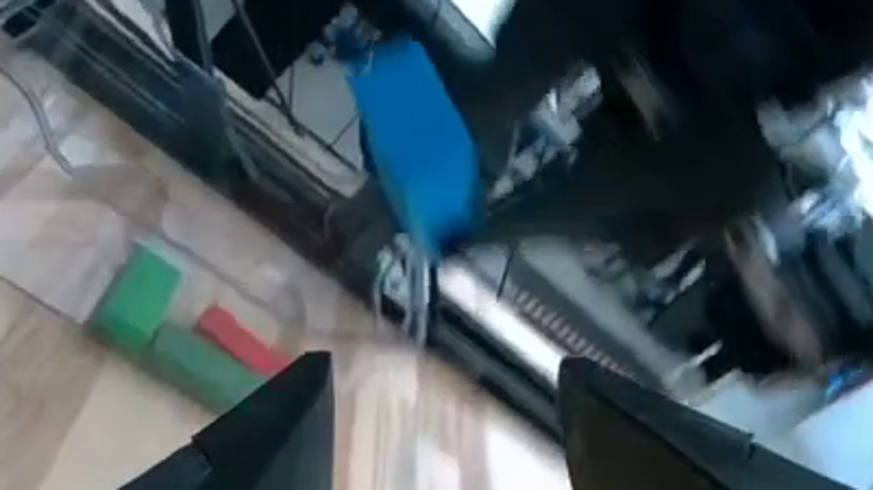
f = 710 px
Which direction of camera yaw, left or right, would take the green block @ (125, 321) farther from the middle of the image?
right
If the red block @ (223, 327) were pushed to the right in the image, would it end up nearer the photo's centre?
yes
